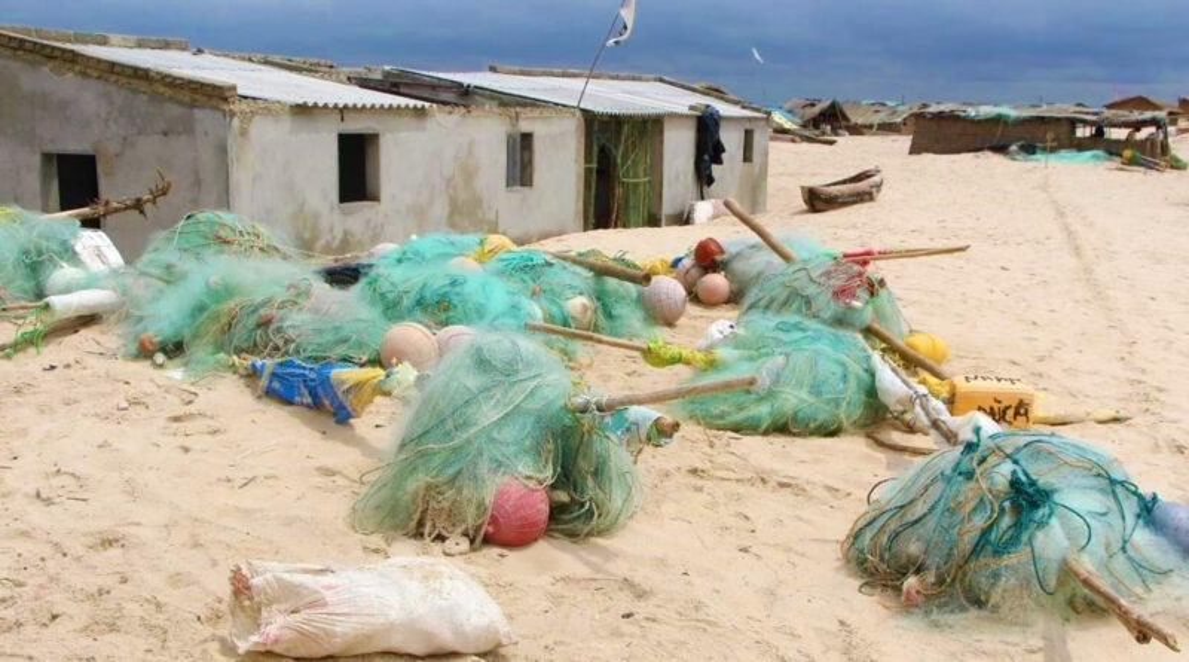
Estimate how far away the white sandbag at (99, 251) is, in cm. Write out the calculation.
Opposite edges: (74, 250), (118, 250)
Real span ≈ 30.3 cm
Span in the image = 118 - 74 = 44 px
Focal length ≈ 1140 px
Distance from the camera = focal length × real span / span in the image = 1140 × 30.3 / 44 = 785.0 cm
